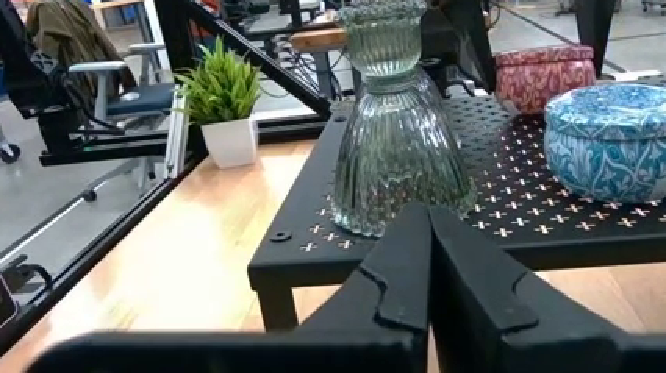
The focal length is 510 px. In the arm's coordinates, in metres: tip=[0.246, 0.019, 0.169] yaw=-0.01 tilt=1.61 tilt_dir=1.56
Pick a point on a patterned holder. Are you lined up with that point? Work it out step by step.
Patterned holder: at (543, 72)
Spot straight below the gripper: below the picture
Error right in the picture ≈ 0.090 m
Error up in the picture ≈ 0.226 m
Picture right, in the arm's axes = (cos(yaw), sin(yaw)) = (cos(-0.01), sin(-0.01)) = (1.000, -0.010)
Picture up, in the arm's axes = (-sin(yaw), cos(yaw)) = (0.010, 1.000)
Move = error right * picture right + error up * picture up = 0.090 * (1.000, -0.010) + 0.226 * (0.010, 1.000) = (0.092, 0.225) m
Goal = tip + move = (0.246, 0.019) + (0.092, 0.225) = (0.338, 0.244) m
Distance to move = sqrt(0.092^2 + 0.225^2) = 0.243 m
Lined up (within 0.02 m)? 0.243 >= 0.02, so no
